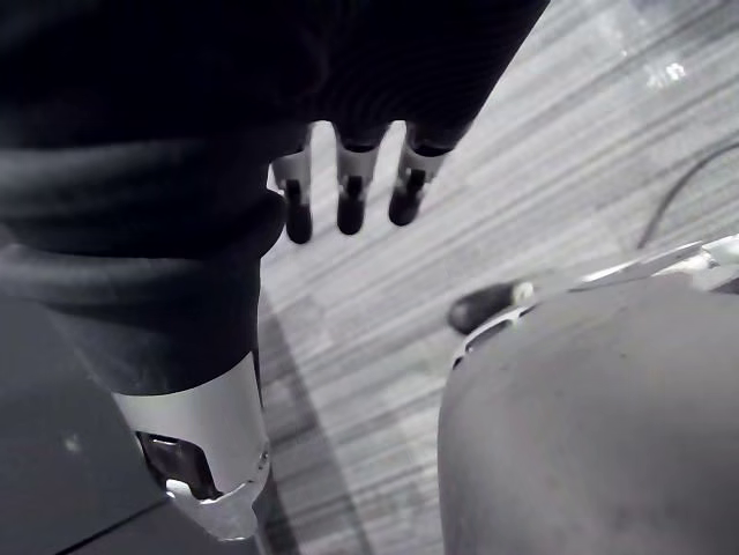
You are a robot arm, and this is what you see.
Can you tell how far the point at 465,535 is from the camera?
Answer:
About 10.2 cm.
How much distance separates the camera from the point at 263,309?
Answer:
About 67.6 cm.
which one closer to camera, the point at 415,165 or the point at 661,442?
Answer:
The point at 661,442.
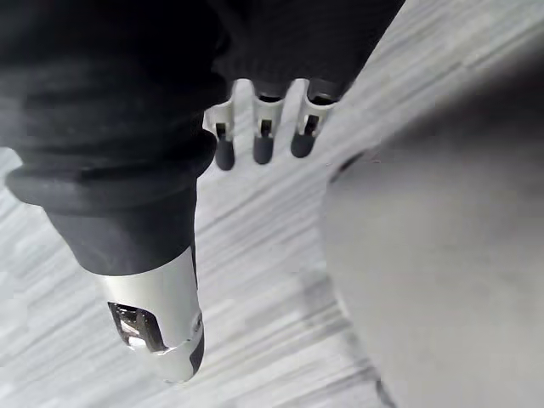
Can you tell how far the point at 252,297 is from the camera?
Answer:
About 62.1 cm.
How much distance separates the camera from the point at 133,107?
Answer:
About 4.8 cm.
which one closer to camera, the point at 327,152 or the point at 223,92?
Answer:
The point at 223,92.
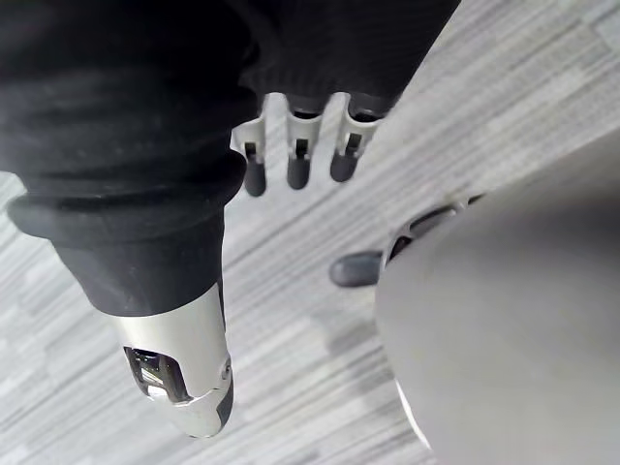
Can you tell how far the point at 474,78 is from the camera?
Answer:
About 58.3 cm.
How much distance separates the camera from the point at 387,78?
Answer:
About 9.6 cm.
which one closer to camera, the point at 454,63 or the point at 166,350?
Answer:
The point at 166,350.
